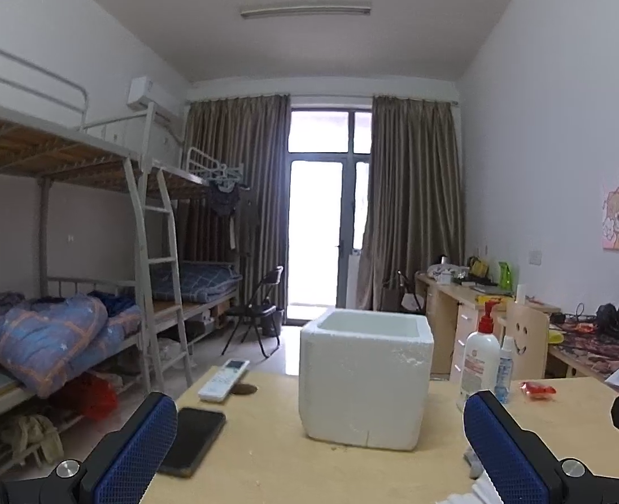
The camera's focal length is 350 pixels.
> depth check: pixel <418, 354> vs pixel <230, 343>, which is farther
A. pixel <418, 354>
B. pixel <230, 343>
B. pixel <230, 343>
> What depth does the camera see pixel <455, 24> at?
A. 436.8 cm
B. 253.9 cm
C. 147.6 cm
B. 253.9 cm
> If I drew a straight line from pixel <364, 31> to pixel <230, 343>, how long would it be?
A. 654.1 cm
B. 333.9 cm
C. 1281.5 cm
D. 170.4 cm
B. 333.9 cm
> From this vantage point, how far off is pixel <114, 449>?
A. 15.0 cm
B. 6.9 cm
B. 6.9 cm
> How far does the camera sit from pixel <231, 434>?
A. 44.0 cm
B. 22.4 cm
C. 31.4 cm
A. 44.0 cm
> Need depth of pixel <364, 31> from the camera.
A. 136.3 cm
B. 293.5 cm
B. 293.5 cm
